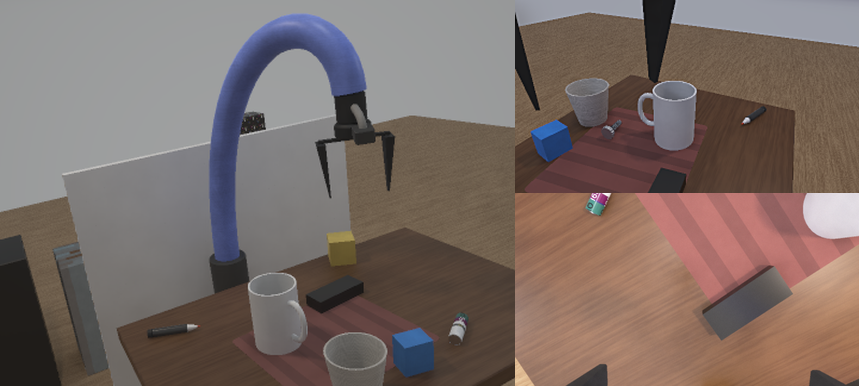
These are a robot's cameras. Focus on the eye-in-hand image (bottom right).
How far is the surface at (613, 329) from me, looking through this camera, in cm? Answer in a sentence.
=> Measured from the camera, the surface at (613, 329) is 34.8 centimeters away.
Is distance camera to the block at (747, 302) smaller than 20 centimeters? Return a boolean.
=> False
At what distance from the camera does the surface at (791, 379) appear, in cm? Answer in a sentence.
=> From the lens, the surface at (791, 379) is about 34.6 centimeters away.
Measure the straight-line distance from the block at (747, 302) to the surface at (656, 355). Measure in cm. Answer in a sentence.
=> The actual distance between the block at (747, 302) and the surface at (656, 355) is close to 15.5 centimeters.
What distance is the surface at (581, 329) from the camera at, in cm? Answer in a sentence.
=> The distance from the camera to the surface at (581, 329) is 35.0 centimeters.
